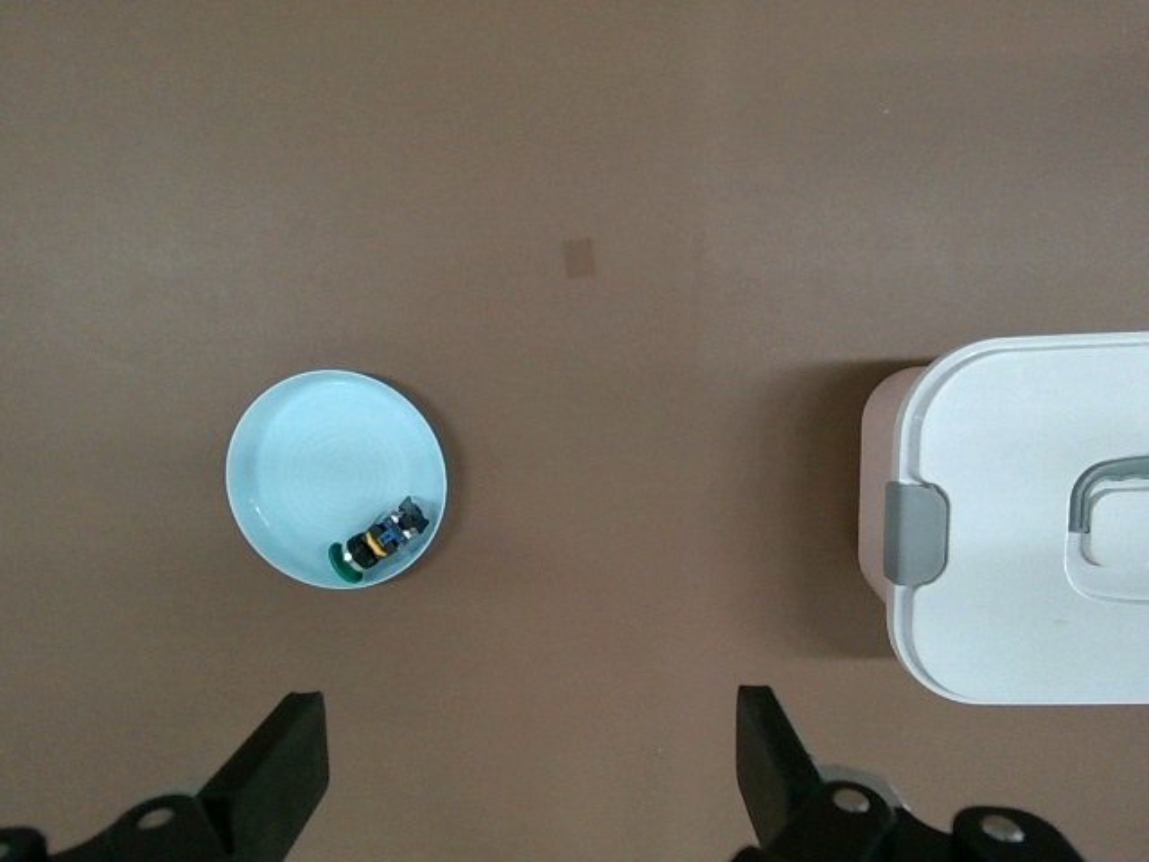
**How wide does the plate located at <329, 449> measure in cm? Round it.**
In reality, the plate located at <329, 449> is 18 centimetres wide.

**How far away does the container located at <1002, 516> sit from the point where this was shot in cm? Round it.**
In camera coordinates, the container located at <1002, 516> has a depth of 43 centimetres.

